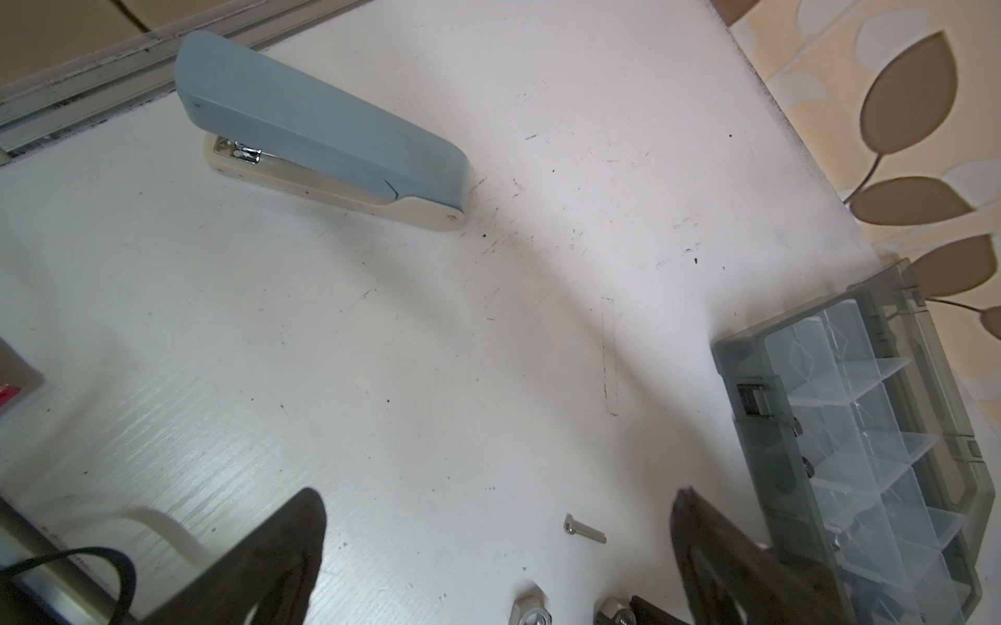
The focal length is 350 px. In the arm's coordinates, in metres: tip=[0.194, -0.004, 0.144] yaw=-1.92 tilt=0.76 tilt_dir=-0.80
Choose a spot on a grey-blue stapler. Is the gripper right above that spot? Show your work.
Grey-blue stapler: at (325, 129)
Spot straight below the gripper: (411, 441)
Offset right in the picture ≈ -0.059 m
Offset up in the picture ≈ 0.151 m
Picture right, in the arm's axes = (cos(yaw), sin(yaw)) = (cos(-1.92), sin(-1.92)) = (-0.342, -0.940)
Picture up, in the arm's axes = (-sin(yaw), cos(yaw)) = (0.940, -0.342)
Move = offset right · picture right + offset up · picture up = -0.059 · (-0.342, -0.940) + 0.151 · (0.940, -0.342) = (0.162, 0.004) m
New position = tip + move = (0.194, -0.004) + (0.162, 0.004) = (0.356, 0.000) m
Length of the move = √(0.162² + 0.004²) = 0.162 m
Lined up (within 0.02 m)? 0.162 ≥ 0.02, so no
